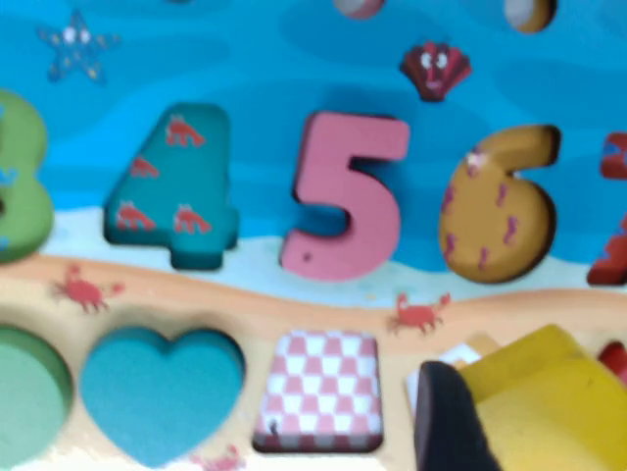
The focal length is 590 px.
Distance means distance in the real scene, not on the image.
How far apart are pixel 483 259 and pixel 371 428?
0.177ft

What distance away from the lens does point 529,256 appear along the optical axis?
15.3 cm

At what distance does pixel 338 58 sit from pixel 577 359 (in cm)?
7.9

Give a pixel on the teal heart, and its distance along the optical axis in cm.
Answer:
(162, 384), 14.0 cm

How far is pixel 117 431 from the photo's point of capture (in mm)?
141

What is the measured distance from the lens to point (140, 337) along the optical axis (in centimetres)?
13.9

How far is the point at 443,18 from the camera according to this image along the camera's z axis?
134 mm

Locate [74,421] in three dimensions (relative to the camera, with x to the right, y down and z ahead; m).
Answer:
(-0.057, 0.044, 0.146)

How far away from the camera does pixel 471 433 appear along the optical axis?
85 millimetres

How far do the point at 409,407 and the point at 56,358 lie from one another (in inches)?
3.52

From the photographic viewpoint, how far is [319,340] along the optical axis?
15.3 centimetres

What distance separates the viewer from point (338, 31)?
0.13 metres

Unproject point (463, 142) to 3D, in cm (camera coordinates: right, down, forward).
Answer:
(3.7, -2.4, 14.1)

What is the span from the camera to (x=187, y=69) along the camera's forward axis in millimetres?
131

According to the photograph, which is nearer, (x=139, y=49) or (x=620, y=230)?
(x=139, y=49)

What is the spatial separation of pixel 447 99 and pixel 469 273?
0.146 feet
